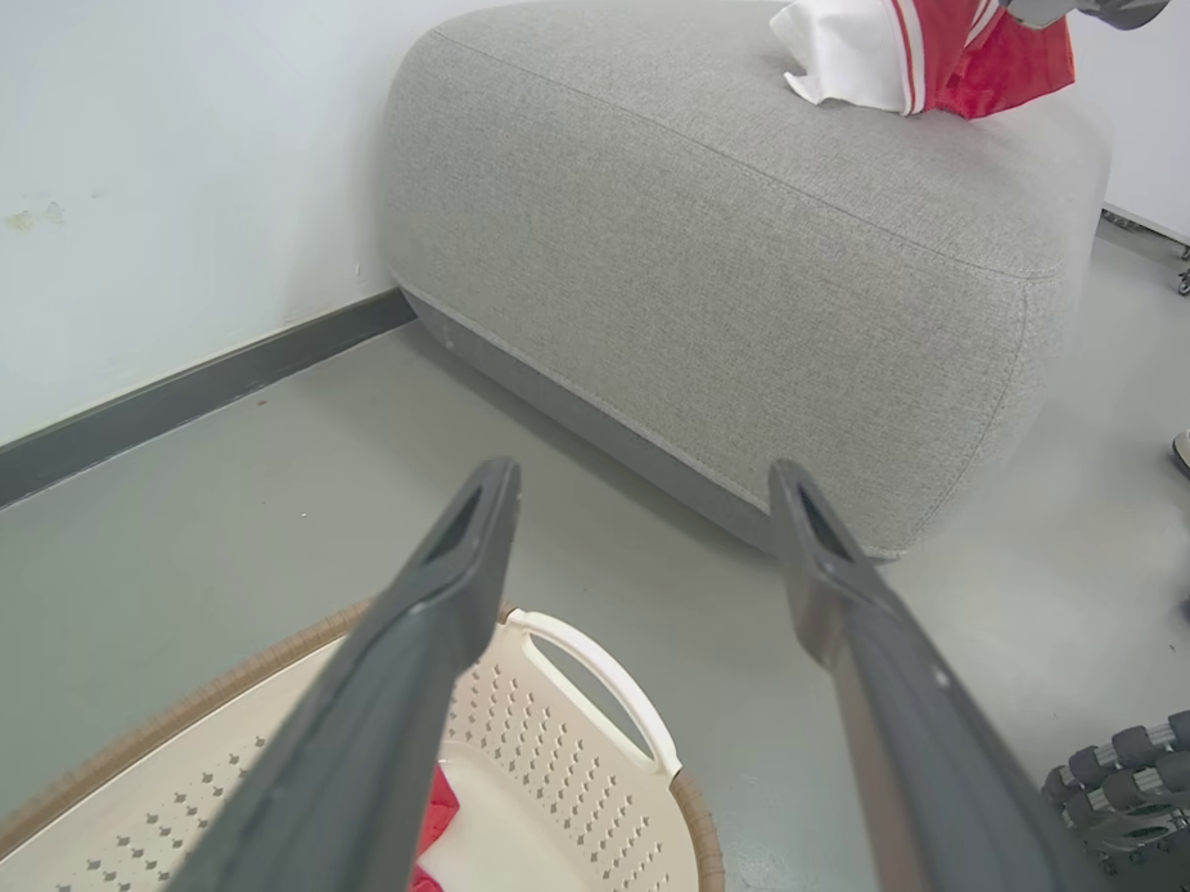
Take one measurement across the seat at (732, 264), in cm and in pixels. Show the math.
True size ≈ 51.8 cm
Edges: (379, 162), (1058, 359)
Size in pixels = √((1058 − 379)² + (359 − 162)²) = 707 px
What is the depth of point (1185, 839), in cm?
32.4
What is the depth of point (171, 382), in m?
0.504
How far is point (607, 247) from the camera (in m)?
0.421
